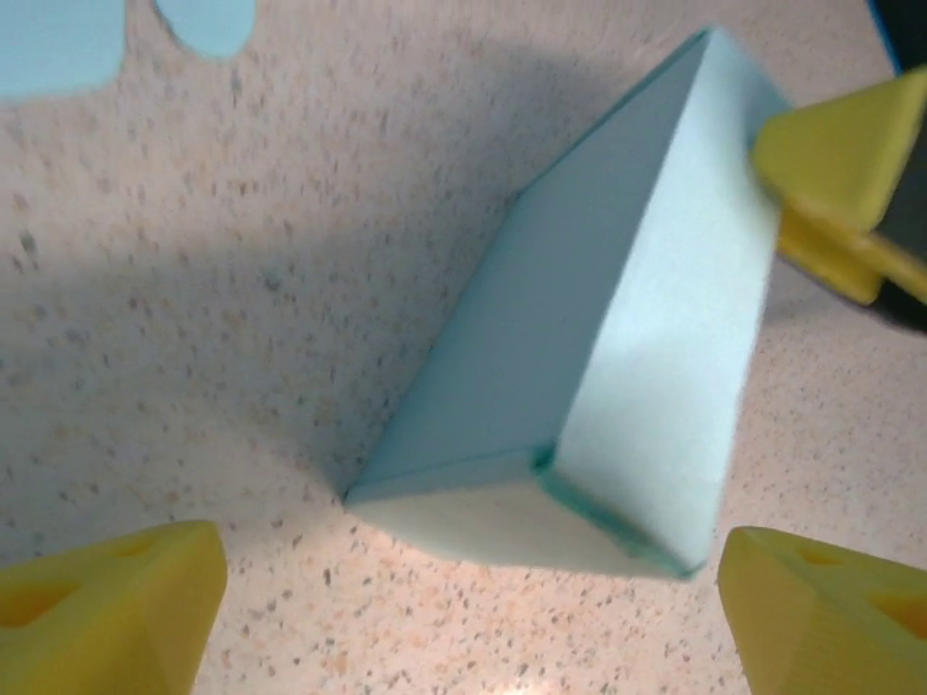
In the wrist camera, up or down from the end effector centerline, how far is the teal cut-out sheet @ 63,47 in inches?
up 3.0
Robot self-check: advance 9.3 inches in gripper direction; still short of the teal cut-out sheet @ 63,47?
no
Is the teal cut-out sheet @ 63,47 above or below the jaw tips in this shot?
above
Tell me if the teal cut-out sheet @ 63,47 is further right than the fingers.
no
